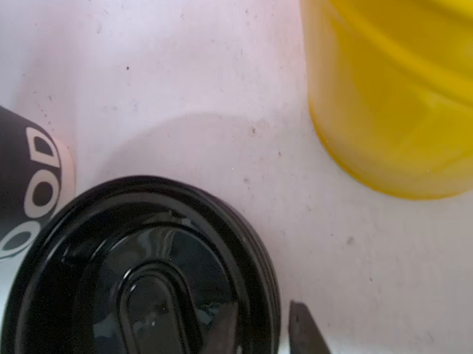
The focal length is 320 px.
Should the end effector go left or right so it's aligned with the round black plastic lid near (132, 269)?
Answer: Going by the photo, left.
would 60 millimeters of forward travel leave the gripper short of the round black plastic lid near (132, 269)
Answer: No.
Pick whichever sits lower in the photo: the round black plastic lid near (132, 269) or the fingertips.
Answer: The fingertips are lower in the photo.
